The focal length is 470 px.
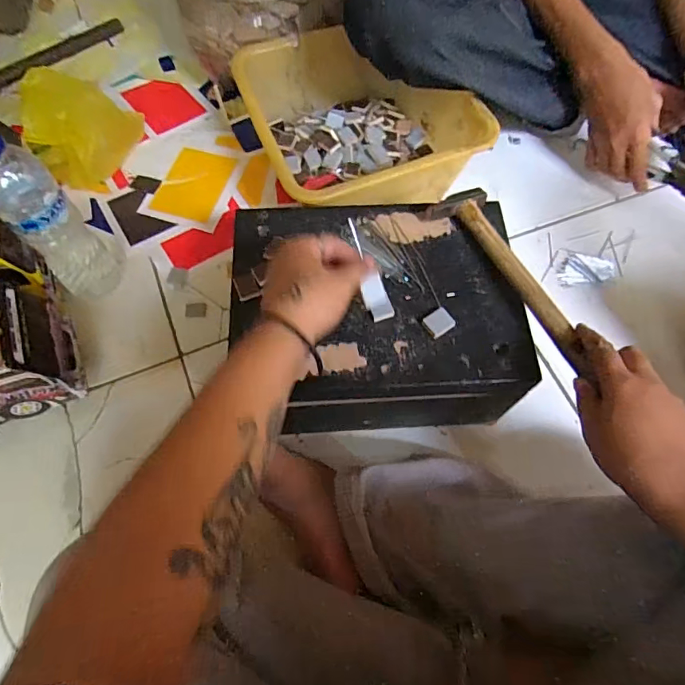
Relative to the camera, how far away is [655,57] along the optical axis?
0.685 meters

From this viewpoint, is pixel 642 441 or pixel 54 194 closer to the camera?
pixel 642 441

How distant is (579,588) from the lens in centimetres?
37.1

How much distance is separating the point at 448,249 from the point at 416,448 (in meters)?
0.220

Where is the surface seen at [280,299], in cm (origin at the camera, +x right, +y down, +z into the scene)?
(-4.1, -2.9, 31.2)

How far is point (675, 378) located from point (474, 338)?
12.44 inches

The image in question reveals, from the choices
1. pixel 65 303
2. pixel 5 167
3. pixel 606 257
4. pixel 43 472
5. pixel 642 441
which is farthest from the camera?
pixel 606 257

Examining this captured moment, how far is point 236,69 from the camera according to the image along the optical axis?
1.939ft

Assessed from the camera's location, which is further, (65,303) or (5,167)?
(65,303)

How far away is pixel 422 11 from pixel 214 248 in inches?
14.16

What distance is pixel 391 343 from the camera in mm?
428

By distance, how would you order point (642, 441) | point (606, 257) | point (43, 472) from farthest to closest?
point (606, 257)
point (43, 472)
point (642, 441)

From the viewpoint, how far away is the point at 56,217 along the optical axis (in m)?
0.468

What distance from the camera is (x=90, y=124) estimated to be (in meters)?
0.625

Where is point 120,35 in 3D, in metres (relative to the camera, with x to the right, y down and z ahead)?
(-0.384, -0.531, 0.813)

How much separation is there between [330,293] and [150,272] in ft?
1.251

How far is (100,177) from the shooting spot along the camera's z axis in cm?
66.1

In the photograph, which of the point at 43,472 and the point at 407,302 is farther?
the point at 43,472

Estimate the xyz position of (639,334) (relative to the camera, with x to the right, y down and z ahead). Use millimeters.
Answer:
(371, -10, 589)

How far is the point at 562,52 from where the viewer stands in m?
0.616

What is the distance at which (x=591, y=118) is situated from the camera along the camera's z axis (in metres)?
0.627

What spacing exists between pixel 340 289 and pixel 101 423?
366 millimetres

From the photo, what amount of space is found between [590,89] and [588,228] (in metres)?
0.173
